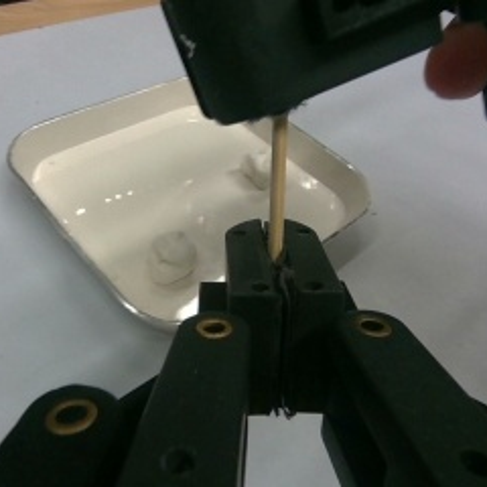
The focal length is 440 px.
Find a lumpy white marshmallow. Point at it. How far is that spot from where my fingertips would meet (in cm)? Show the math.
Where the fingertips would meet: pixel (262, 273), depth ≈ 11.4 cm
Lumpy white marshmallow: pixel (173, 256), depth ≈ 21.1 cm
Ahead = object depth - fingertip depth = 21.1 - 11.4 = 9.7 cm
Right of the fingertips ≈ -3.4 cm
Down from the fingertips ≈ -0.1 cm
Distance = √(ahead² + right² + down²) = √(9.7² + (-3.4)² + (-0.1)²) = 10.3 cm
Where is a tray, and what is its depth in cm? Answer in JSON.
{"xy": [128, 165], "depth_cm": 25.0}
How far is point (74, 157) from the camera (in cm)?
24.9
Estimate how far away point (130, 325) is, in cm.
18.7
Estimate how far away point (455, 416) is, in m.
0.05
